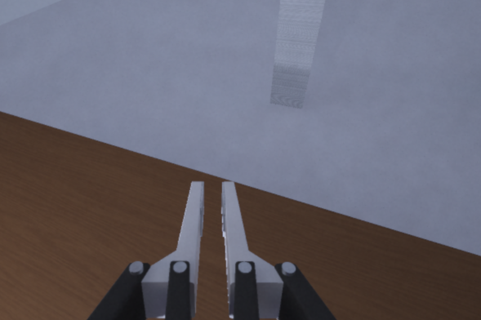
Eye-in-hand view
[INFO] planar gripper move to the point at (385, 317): Right: 8.7 in, down: 9.8 in.
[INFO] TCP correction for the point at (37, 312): Left: 9.8 in, down: 10.9 in.
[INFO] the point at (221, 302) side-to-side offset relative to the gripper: Right: 0.5 in.
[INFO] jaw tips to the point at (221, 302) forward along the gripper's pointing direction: 4.7 in.
